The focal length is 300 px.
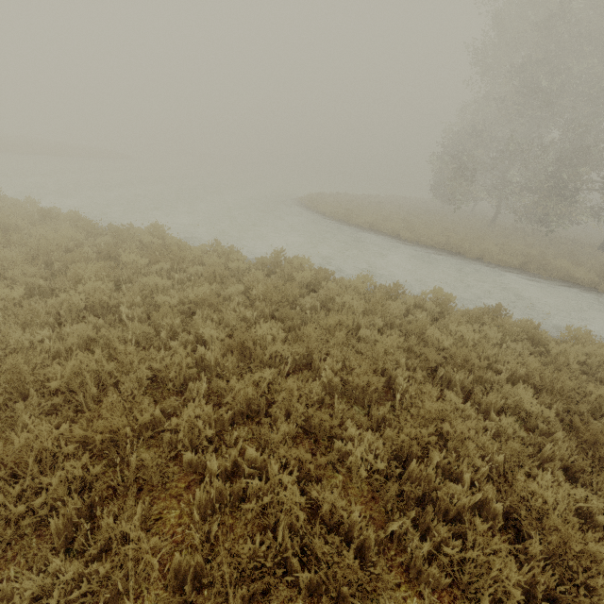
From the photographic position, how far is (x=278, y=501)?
2973 millimetres

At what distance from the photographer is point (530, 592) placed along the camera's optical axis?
2.52 m

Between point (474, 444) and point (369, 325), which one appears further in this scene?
point (369, 325)

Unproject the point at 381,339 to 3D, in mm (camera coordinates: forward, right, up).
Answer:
(5445, 1438, -672)

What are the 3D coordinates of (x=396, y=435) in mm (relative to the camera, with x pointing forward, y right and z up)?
(3551, 1115, -1570)

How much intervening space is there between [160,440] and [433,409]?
3248 mm

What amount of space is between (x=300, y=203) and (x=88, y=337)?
21.5m

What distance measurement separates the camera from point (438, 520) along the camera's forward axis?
9.91ft

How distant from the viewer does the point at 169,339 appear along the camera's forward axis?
4957 millimetres

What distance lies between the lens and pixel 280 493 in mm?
2537

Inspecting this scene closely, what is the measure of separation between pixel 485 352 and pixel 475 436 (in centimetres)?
280

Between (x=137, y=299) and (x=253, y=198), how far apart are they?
1972cm

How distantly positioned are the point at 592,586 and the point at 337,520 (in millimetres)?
2149

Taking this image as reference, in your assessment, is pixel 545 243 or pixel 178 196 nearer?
pixel 545 243

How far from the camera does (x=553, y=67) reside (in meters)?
17.2

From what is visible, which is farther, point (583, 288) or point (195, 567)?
point (583, 288)

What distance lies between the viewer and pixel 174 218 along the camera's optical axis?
1469cm

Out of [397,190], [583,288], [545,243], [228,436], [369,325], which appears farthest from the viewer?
[397,190]

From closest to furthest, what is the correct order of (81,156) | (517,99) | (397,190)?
1. (517,99)
2. (81,156)
3. (397,190)

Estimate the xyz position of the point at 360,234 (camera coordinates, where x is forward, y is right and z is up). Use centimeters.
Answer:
(1641, 315, 367)

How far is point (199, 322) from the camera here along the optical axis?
16.8ft
